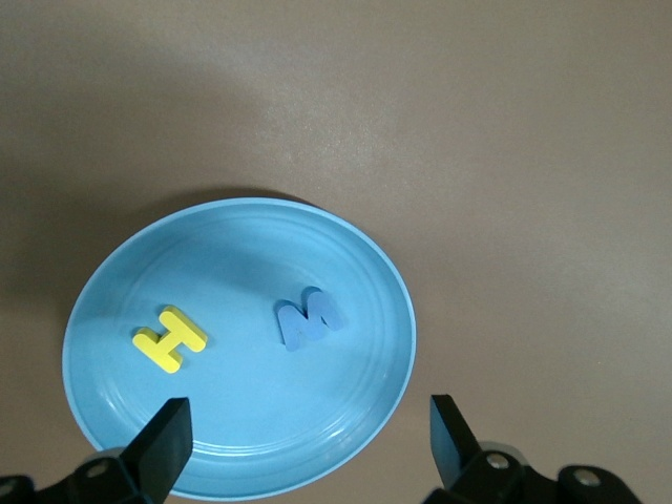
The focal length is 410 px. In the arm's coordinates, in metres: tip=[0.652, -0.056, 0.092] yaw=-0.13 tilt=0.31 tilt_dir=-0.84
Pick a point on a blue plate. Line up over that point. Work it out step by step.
Blue plate: pixel (280, 415)
Where the gripper would land: (284, 308)
Error right in the image ~ -0.006 m
Error up in the image ~ -0.077 m
Image right, in the arm's axes = (cos(yaw), sin(yaw)) = (cos(-0.13), sin(-0.13)) = (0.992, -0.130)
Image up, in the arm's axes = (-sin(yaw), cos(yaw)) = (0.130, 0.992)
Move = error right * image right + error up * image up = -0.006 * (0.992, -0.130) + (-0.077) * (0.130, 0.992) = (-0.016, -0.076) m
Goal = tip + move = (0.652, -0.056) + (-0.016, -0.076) = (0.636, -0.132) m
Length of the move = sqrt((-0.016)**2 + (-0.076)**2) = 0.078 m
Already lined up (within 0.02 m)? 0.078 >= 0.02, so no
